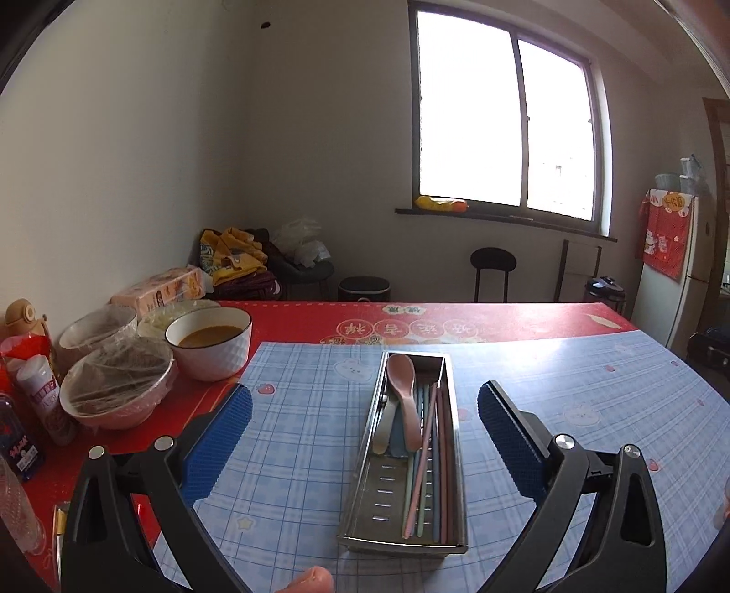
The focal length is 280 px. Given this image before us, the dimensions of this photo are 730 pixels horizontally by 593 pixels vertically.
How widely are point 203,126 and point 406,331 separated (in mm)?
1038

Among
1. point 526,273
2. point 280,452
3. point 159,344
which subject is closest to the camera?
point 280,452

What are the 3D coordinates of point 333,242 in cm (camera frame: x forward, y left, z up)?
(133.5, 14.1, 29.5)

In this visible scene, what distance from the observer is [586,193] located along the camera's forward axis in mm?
1360

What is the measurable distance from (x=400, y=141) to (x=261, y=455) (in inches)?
53.19

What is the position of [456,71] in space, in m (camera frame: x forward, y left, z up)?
(1.119, -0.534, 1.317)

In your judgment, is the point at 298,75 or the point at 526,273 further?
the point at 526,273

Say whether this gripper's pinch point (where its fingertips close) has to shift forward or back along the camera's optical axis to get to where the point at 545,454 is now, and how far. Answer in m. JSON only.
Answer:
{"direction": "back", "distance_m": 0.071}

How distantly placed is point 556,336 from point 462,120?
4.307ft

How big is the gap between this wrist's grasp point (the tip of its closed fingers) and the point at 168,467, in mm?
94

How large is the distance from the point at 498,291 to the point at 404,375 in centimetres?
123.6

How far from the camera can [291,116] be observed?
1.119 meters

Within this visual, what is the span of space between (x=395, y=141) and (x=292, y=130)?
1.642 ft

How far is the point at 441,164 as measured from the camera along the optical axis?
1.333 metres

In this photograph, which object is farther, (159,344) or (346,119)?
(346,119)

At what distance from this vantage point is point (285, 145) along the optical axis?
1.169m

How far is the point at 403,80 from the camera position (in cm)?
106.8

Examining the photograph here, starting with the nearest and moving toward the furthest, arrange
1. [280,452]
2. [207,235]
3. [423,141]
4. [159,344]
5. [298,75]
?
[280,452] < [159,344] < [207,235] < [298,75] < [423,141]

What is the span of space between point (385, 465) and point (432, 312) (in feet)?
1.416

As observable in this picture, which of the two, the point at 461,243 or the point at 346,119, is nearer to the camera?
the point at 346,119

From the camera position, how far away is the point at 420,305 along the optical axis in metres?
0.677

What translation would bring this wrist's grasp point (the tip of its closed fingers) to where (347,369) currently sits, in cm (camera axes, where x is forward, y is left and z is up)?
(29.4, 2.3, -6.7)

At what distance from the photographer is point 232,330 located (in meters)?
0.441

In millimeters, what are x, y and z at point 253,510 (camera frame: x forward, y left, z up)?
(194, 101, -192)

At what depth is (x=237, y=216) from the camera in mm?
1207

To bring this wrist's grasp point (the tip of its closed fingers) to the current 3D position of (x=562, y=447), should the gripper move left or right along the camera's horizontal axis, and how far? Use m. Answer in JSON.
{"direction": "right", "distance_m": 0.058}

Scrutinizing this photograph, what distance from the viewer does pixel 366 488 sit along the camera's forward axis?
22.9cm
